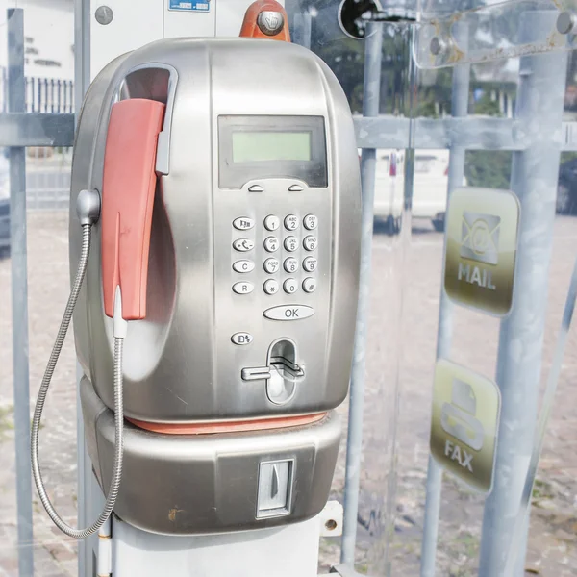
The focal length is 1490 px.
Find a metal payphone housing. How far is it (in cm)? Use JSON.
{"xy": [216, 296], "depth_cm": 144.1}
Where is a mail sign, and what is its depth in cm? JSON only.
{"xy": [482, 249], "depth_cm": 160.7}
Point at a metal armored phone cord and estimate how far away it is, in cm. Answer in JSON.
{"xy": [86, 219], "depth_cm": 146.1}
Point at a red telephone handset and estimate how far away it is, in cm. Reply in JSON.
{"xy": [129, 202], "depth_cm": 141.4}
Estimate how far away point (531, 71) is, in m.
1.52
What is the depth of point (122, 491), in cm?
150.7
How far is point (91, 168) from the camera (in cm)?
150.2
